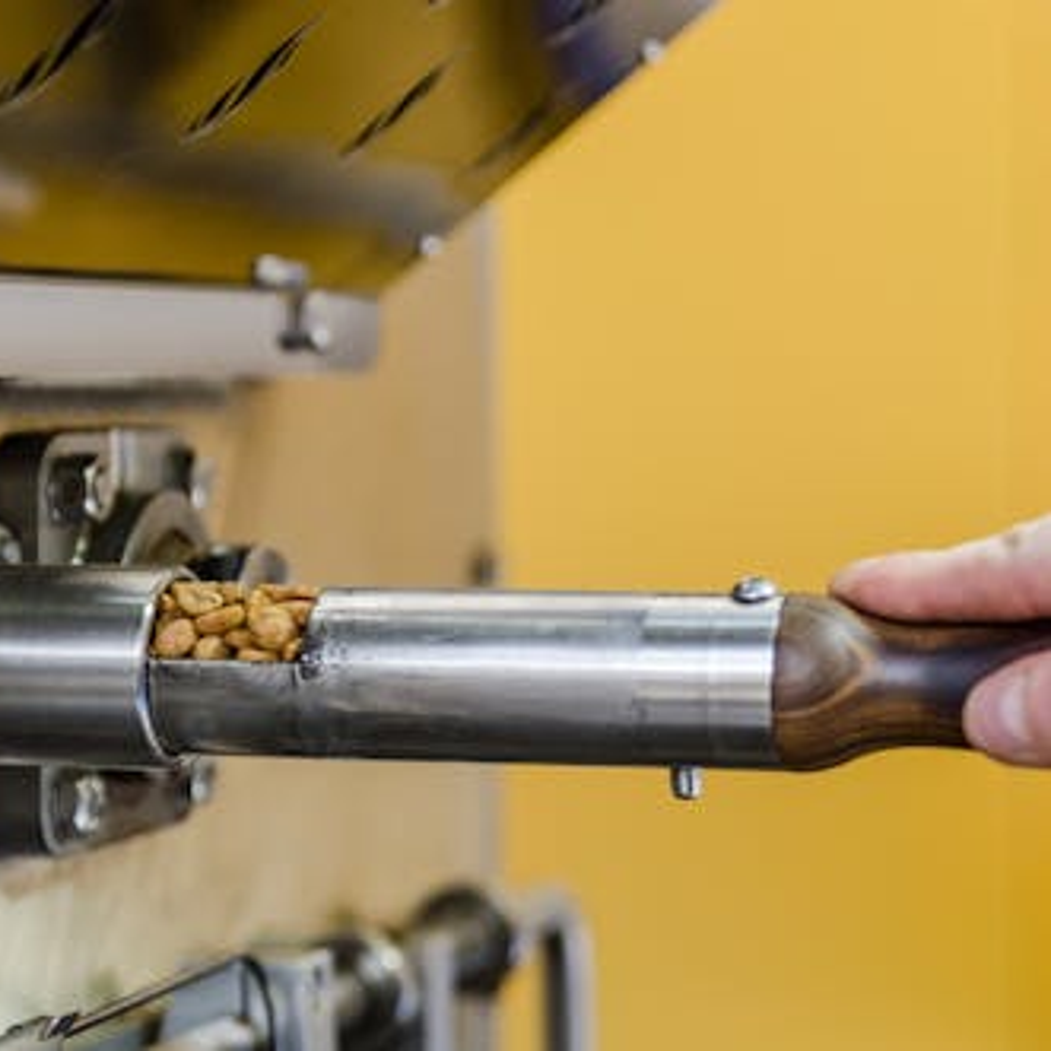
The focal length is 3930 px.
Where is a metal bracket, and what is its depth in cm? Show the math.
Location: (90, 528)
Edges: (80, 852), (96, 430)
Size in the image = √((96 - 80)² + (852 - 430)²) = 422 px
Real size ≈ 8.6 cm
Depth = focal length · real size / size in the image = 3930 · 8.6 / 422 = 80.1 cm
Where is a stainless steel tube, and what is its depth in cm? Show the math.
Location: (493, 681)
Edges: (150, 693), (773, 668)
Size in the image = √((773 - 150)² + (693 - 668)²) = 624 px
Real size ≈ 11.0 cm
Depth = focal length · real size / size in the image = 3930 · 11.0 / 624 = 69.3 cm
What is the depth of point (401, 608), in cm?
70.5
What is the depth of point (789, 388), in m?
0.934
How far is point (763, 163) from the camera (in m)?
0.988
